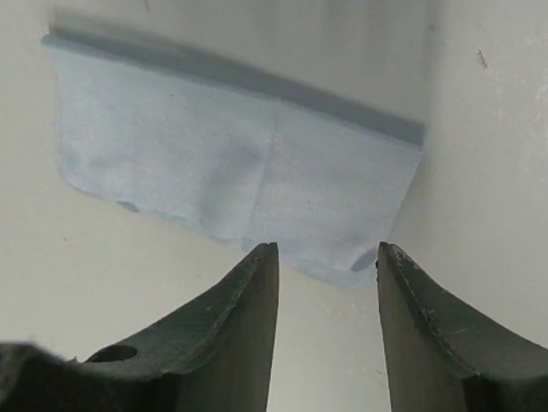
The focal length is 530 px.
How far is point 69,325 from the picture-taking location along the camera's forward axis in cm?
28.0

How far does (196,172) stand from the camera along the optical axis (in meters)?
0.210

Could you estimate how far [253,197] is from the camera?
0.207 m

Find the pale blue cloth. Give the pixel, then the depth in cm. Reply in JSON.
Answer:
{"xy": [230, 157], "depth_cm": 20.2}

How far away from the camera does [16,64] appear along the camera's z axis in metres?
0.212

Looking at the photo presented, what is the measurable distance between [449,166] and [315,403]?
139 millimetres

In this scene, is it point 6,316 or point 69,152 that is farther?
point 6,316

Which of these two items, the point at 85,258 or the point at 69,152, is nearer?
the point at 69,152

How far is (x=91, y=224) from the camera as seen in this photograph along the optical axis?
0.791 ft

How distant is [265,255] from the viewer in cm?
13.6

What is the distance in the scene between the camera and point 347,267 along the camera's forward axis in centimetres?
21.0

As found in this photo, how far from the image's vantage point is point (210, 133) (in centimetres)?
19.9

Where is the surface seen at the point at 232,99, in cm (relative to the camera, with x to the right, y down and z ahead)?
(-1.4, -3.8, 19.0)

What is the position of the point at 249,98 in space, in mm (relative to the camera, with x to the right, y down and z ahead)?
(-8, -38, 188)

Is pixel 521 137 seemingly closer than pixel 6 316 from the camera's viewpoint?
Yes

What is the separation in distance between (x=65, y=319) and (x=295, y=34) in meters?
0.191

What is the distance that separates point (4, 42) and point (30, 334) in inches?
6.14

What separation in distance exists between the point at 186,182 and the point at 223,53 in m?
0.055
